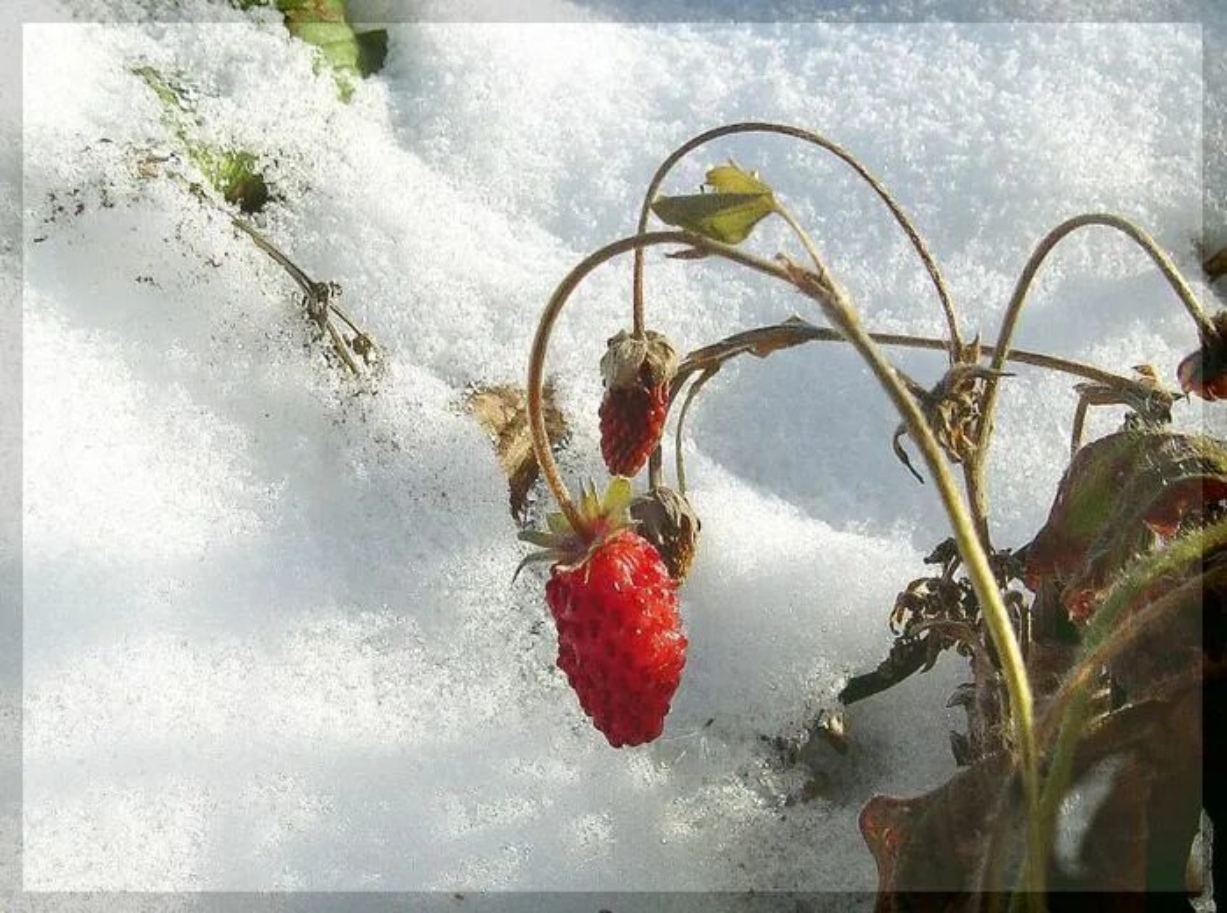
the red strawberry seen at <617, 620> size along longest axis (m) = 0.024
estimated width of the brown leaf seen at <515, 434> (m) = 0.009
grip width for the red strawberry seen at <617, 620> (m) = 0.011
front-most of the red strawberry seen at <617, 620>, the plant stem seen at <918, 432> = plant stem
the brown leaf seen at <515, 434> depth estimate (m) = 0.233
